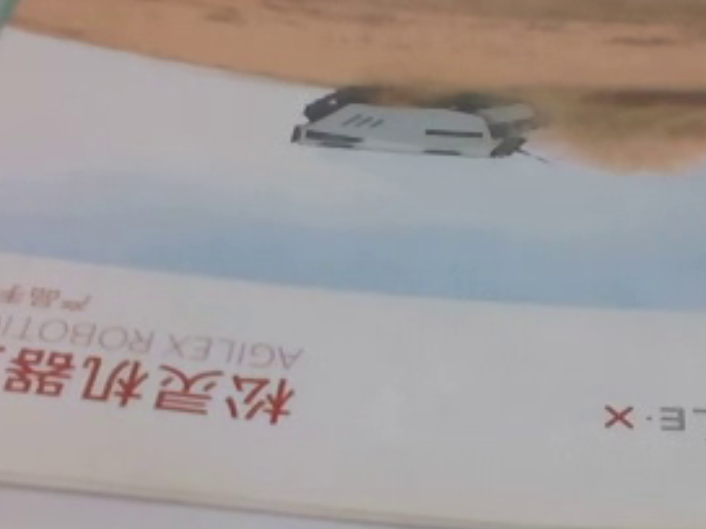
1. What is the depth value of the surface at x=84, y=483 in m? Just the number.
0.294
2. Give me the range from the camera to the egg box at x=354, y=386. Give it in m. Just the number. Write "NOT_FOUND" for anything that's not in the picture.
NOT_FOUND
3. please estimate depth for the brochures at x=445, y=188
Give it in m. Just the number. Write "NOT_FOUND" for anything that's not in the picture.
0.362
4. Where along the depth axis is the surface at x=530, y=177, counting from the camera in m? Just the number.
0.364
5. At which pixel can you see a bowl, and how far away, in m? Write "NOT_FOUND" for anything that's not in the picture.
NOT_FOUND
